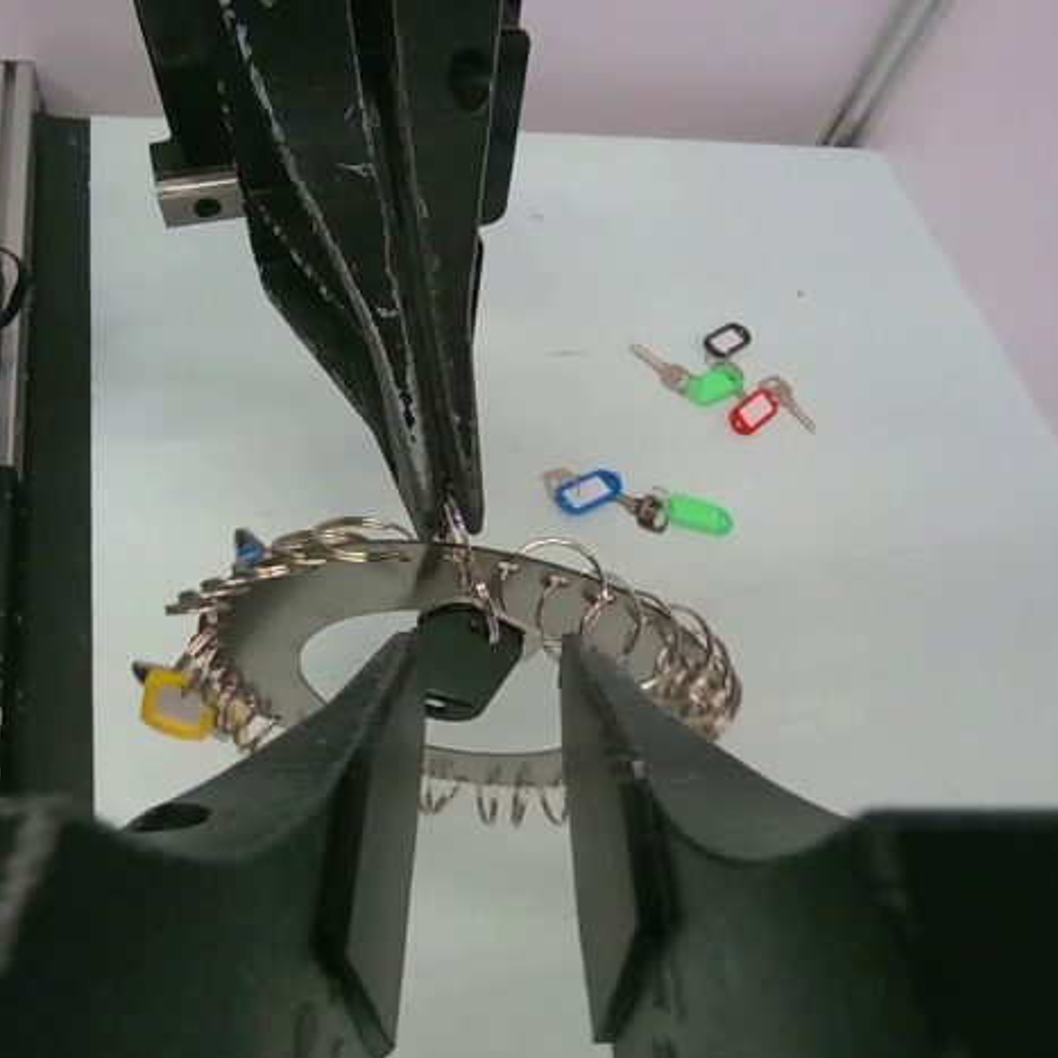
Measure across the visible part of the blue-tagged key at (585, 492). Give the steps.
Actual span ≈ 4.6 cm
Edges: (549, 492), (619, 492)
Span in the image = 619 - 549 = 70 px
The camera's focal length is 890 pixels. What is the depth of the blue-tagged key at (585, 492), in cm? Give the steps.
Distance from the camera = focal length · actual span / span in the image = 890 · 4.6 / 70 = 58.5 cm
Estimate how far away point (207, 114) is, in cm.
18.2
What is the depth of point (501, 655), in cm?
19.8
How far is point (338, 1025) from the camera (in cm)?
6.9
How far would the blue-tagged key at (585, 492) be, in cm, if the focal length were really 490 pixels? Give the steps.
Distance from the camera = focal length · actual span / span in the image = 490 · 4.6 / 70 = 32.2 cm
